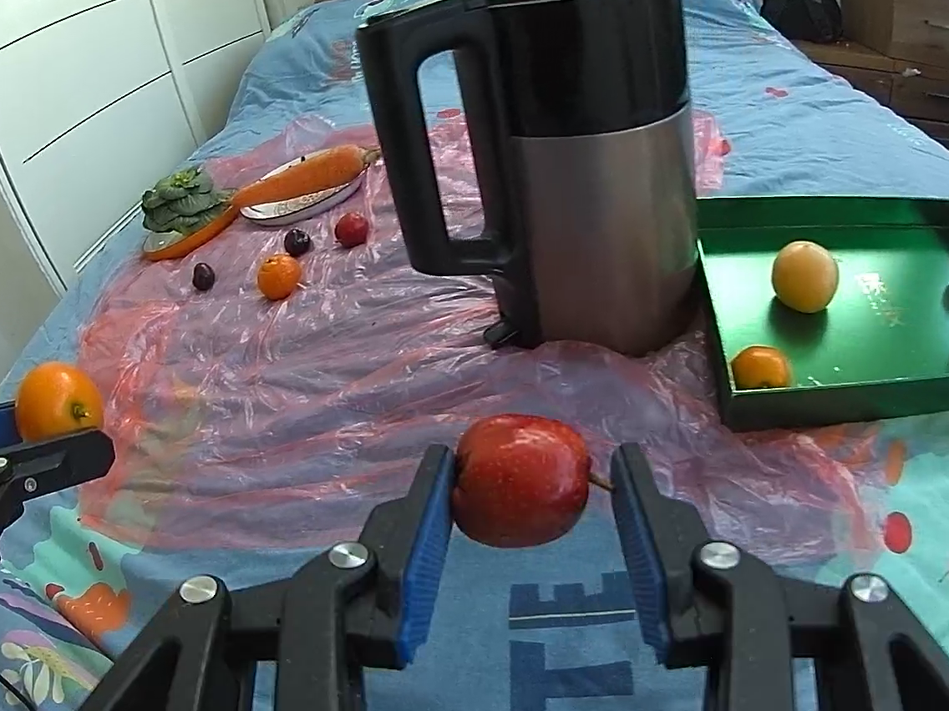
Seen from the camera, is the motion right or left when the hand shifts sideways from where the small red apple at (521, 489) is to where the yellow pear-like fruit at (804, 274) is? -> right
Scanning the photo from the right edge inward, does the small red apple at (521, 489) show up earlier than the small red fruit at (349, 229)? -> yes
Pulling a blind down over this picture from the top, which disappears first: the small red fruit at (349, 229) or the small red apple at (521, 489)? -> the small red fruit
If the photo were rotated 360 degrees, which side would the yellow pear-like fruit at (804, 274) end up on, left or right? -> right
